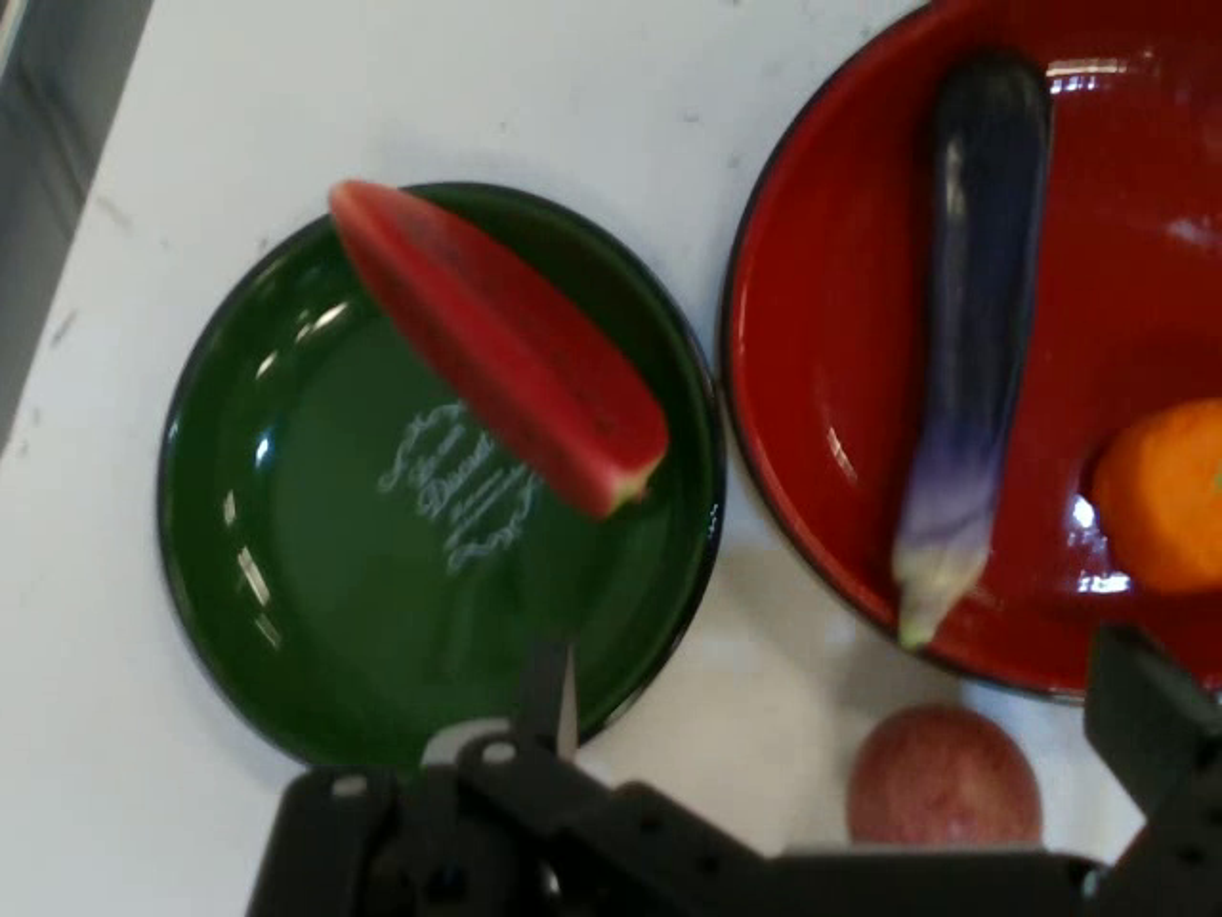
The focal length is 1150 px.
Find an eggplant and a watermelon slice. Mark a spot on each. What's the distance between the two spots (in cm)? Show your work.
Eggplant: at (995, 104), depth ≈ 38.7 cm
Watermelon slice: at (531, 367), depth ≈ 37.5 cm
Difference across the image ≈ 17.7 cm
Depth difference = 38.7 − 37.5 = 1.2 cm
Total distance = √(difference across the image² + depth difference²) = √(17.7² + 1.2²) = 17.7 cm
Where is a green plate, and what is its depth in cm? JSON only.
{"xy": [371, 568], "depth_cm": 46.1}
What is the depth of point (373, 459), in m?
0.465
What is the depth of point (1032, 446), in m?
0.403
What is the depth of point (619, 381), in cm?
41.0
